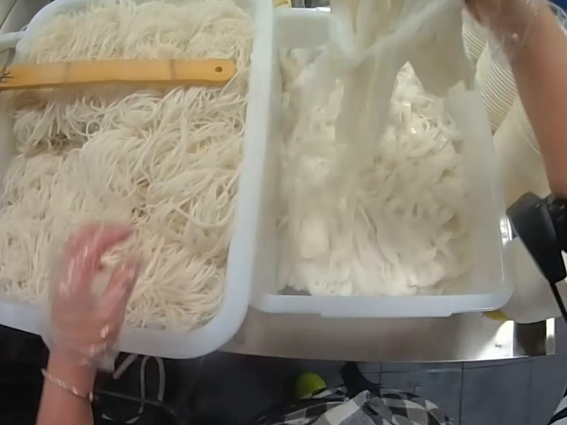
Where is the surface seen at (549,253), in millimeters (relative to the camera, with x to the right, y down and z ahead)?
(206, 34, 271)

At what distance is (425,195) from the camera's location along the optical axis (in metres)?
0.527

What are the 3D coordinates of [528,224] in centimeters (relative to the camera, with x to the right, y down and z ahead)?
(18.5, 1.1, 27.1)

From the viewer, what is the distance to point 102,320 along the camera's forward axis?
287 mm

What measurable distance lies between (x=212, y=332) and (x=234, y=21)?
1.341 feet

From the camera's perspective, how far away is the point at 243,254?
0.418 meters

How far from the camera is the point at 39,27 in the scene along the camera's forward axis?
1.774 feet

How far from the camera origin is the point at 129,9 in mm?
557

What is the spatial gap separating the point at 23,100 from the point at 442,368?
1.452 metres

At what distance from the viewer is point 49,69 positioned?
18.36 inches

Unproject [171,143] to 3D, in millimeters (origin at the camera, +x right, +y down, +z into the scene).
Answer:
(-130, -81, 464)

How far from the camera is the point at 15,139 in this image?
1.681 feet

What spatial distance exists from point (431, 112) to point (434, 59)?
30.4 cm

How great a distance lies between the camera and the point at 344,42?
1.040 feet

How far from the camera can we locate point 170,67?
47.9 cm

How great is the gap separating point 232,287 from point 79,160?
258 mm
